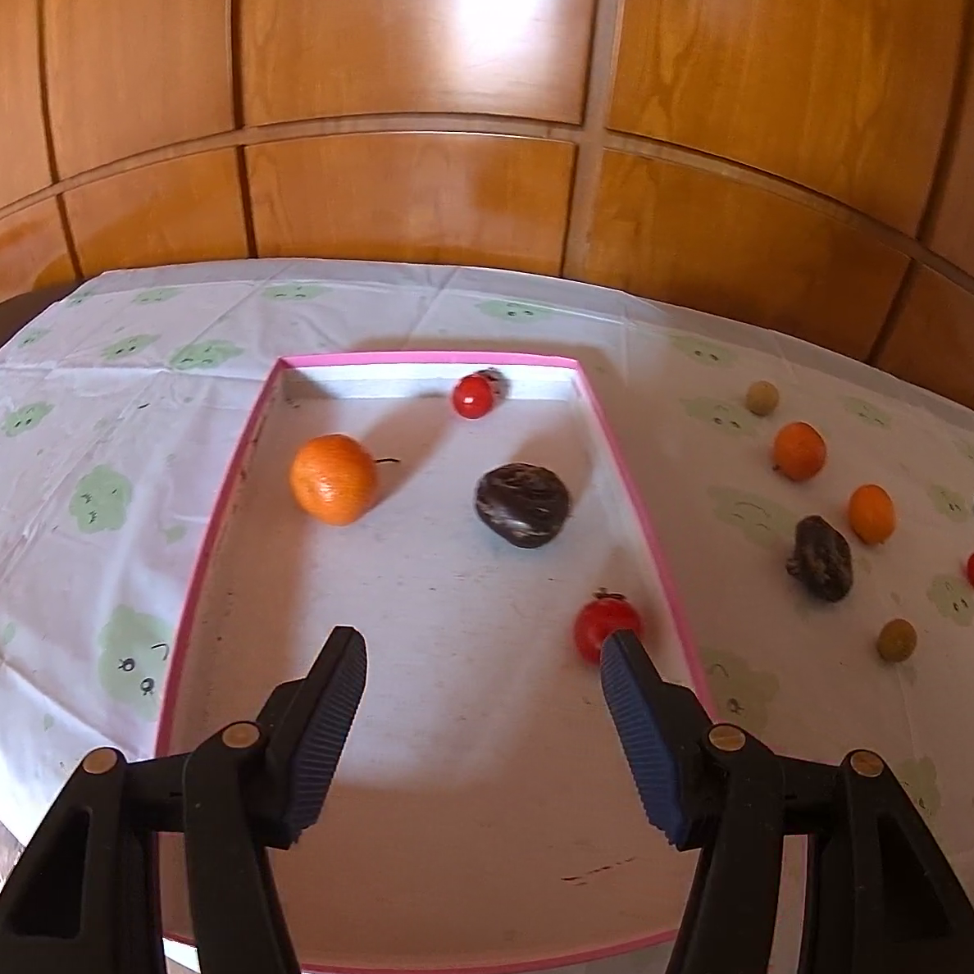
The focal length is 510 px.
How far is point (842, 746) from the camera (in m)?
0.169
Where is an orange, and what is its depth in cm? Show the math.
Location: (332, 474)
Edge pixels: (301, 446), (366, 511)
Size in the image = √((366 - 301)² + (511 - 446)²) = 92 px
Real size ≈ 4.1 cm
Distance = focal length × real size / size in the image = 510 × 4.1 / 92 = 22.7 cm
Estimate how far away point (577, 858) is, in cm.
14.0
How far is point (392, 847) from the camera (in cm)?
13.9
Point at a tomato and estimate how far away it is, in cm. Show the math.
Location: (606, 614)
Edge pixels: (574, 642), (631, 605)
Size in the image = √((631 - 574)² + (642 - 605)²) = 68 px
Real size ≈ 2.6 cm
Distance = focal length × real size / size in the image = 510 × 2.6 / 68 = 19.5 cm
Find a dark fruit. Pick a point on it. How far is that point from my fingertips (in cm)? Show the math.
Where the fingertips would meet: pixel (480, 634), depth ≈ 13.1 cm
Dark fruit: pixel (524, 503), depth ≈ 22.0 cm
Ahead = object depth - fingertip depth = 22.0 - 13.1 = 8.9 cm
Right of the fingertips ≈ 1.9 cm
Down from the fingertips ≈ -3.4 cm
Total distance = √(ahead² + right² + down²) = √(8.9² + 1.9² + (-3.4)²) = 9.7 cm
